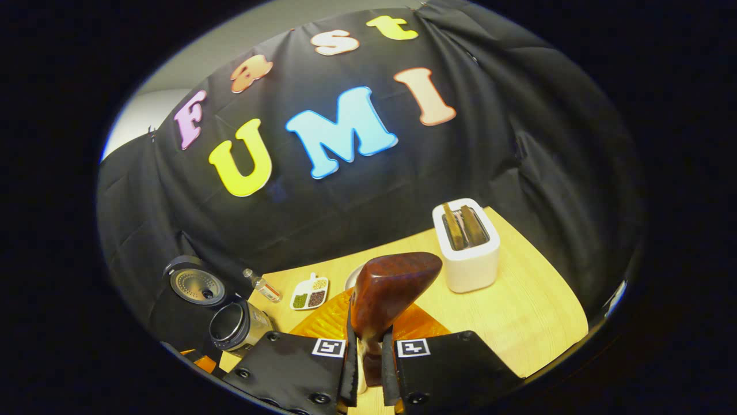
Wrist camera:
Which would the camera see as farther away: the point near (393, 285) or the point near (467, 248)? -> the point near (467, 248)
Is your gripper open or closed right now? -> It is closed around a dark reddish-brown object.
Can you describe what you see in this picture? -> Through a round fisheye view, I see my black gripper holding a dark reddish-brown object over a light wooden table with a toaster, a small divided dish and an open-lidded pot, in front of a black cloth with colorful letters on it.
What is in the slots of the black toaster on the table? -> The toaster is white, with brown slices in it.
